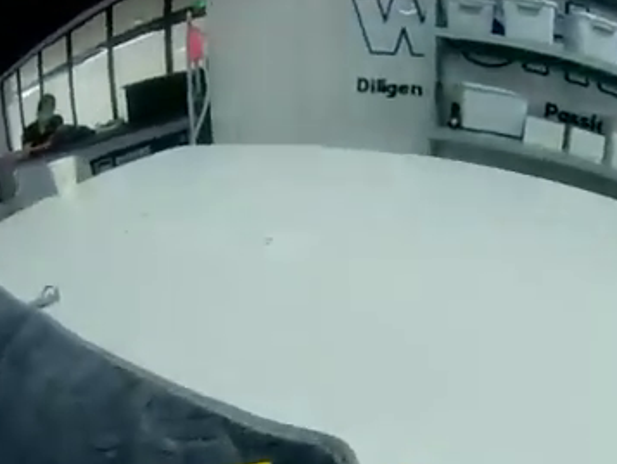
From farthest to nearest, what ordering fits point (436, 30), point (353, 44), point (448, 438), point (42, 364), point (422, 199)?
point (353, 44) → point (436, 30) → point (422, 199) → point (42, 364) → point (448, 438)

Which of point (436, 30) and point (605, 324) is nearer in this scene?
point (605, 324)

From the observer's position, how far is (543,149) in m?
1.69

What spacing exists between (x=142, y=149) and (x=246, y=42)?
112.8 centimetres

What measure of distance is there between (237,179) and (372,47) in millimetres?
2126

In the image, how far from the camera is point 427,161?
0.80m

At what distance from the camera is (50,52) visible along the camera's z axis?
4049mm

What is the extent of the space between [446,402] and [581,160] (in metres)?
2.09

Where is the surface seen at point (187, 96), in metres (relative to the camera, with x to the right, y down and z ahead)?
(-1.001, -1.180, 2.831)

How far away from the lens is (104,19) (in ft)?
11.67

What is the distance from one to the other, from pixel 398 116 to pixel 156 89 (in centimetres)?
226.8

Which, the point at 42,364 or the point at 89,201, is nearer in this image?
the point at 42,364

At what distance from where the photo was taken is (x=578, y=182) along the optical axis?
1757mm

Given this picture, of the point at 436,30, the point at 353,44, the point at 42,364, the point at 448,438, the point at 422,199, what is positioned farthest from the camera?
the point at 353,44

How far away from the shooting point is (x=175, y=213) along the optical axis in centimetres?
50.7

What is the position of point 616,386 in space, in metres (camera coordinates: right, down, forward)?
(0.218, 0.095, 0.171)

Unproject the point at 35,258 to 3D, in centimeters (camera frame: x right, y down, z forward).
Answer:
(-37.3, 1.8, 39.9)

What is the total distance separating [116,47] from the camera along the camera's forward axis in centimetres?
364.6

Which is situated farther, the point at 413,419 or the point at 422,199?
the point at 422,199

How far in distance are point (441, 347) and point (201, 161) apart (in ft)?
2.56

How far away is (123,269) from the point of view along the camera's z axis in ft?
1.15

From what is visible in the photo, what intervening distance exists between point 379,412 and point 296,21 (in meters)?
2.80

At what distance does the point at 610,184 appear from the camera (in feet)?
5.45
